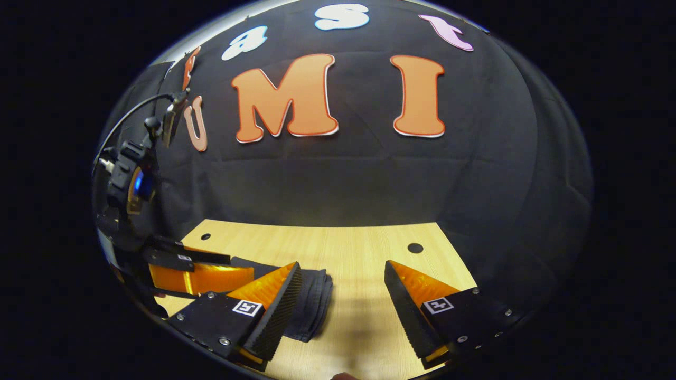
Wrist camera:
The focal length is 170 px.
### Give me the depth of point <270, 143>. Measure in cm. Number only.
47.6

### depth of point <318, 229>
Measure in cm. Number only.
62.2

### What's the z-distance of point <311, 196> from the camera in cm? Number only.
56.6

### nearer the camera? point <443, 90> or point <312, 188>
point <443, 90>

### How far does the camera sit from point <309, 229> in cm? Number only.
62.5

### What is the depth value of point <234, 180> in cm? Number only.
58.4

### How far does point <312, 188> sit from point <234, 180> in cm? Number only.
33.5

